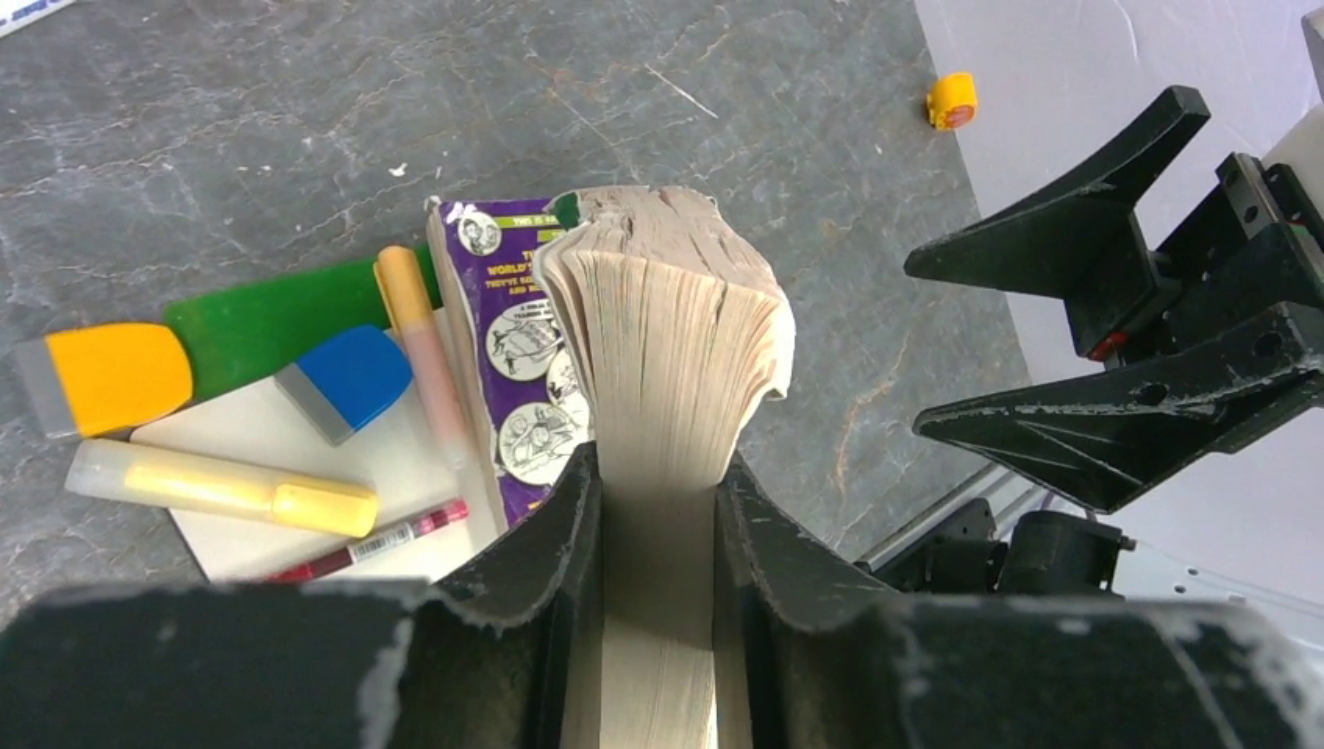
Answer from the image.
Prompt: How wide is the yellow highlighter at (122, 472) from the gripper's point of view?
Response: 0.9in

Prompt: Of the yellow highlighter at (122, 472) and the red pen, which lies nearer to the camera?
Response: the yellow highlighter

